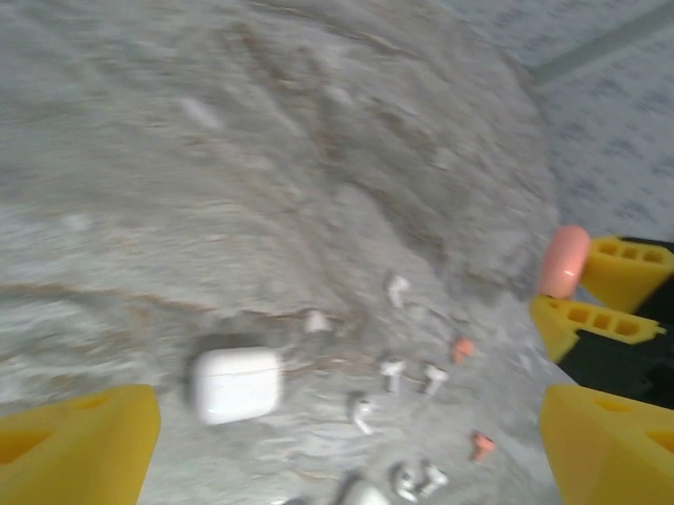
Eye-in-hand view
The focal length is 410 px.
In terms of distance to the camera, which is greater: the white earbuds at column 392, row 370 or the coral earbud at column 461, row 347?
the coral earbud
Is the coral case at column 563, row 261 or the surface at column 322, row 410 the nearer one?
the coral case at column 563, row 261
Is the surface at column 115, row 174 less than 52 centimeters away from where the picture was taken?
yes
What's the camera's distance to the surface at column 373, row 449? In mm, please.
approx. 347 millimeters
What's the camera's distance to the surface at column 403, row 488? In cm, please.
approx. 35.9 centimeters
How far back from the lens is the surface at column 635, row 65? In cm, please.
approx. 71.3 centimeters
